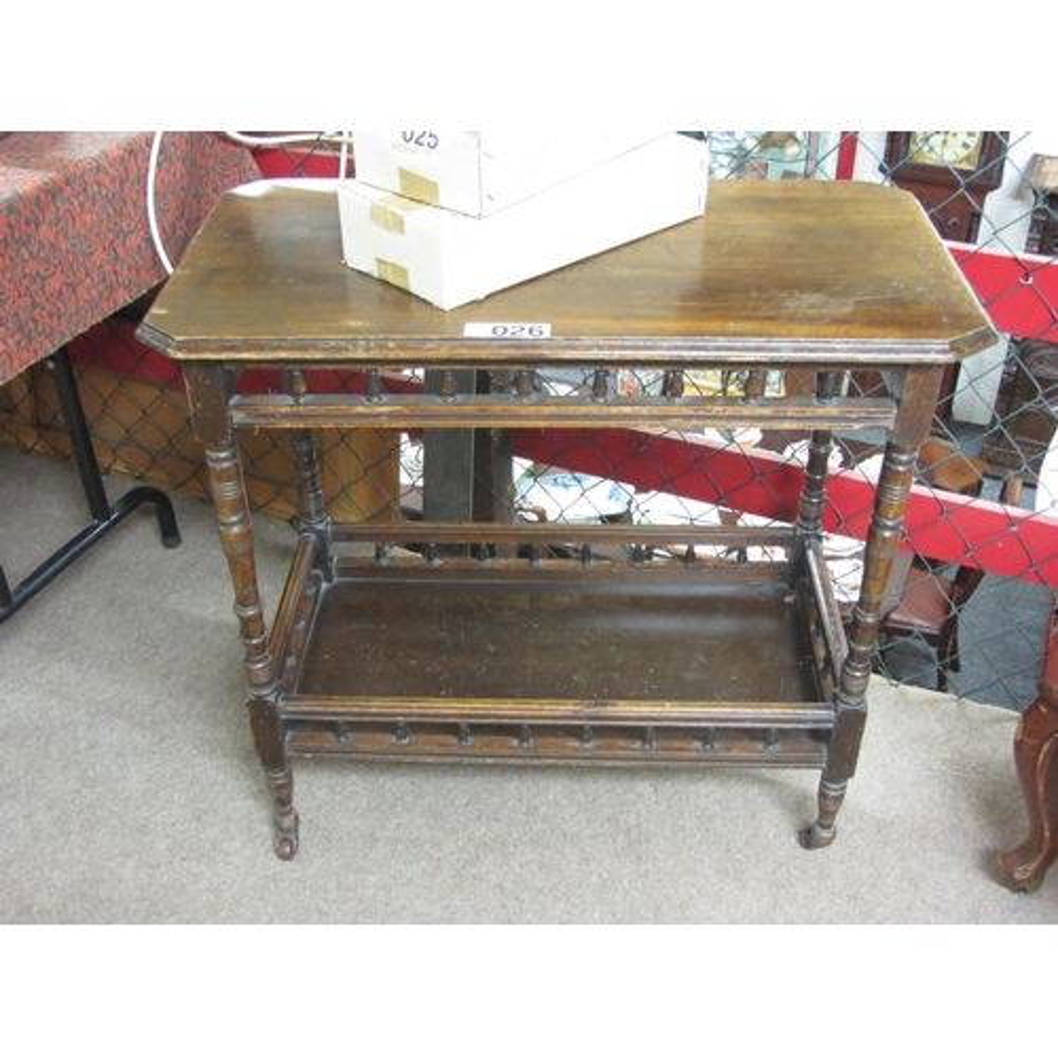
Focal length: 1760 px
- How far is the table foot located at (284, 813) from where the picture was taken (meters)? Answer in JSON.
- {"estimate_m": 1.91}
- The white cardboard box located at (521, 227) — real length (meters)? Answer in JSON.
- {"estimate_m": 0.34}
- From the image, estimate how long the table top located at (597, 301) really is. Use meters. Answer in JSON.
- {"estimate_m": 0.75}
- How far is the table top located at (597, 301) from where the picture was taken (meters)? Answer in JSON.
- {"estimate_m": 1.60}
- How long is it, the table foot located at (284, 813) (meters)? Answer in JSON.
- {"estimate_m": 0.10}
